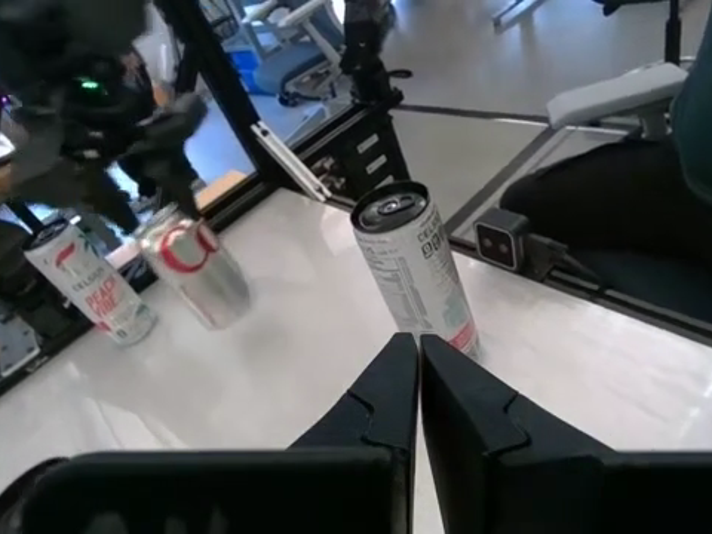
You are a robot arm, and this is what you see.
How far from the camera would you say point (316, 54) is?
3.074 meters
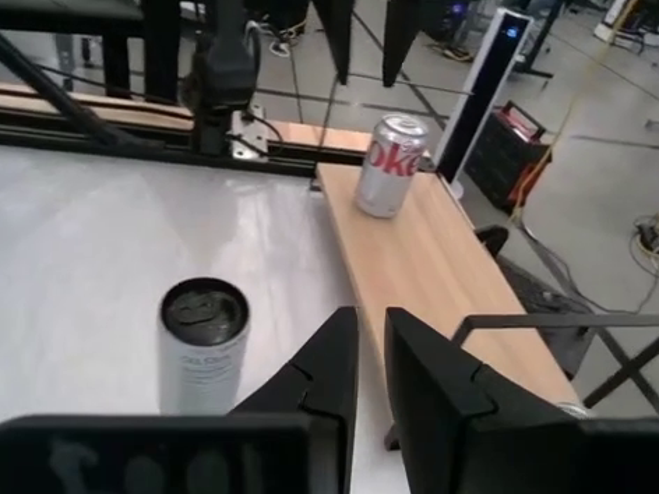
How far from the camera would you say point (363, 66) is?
3.957 meters
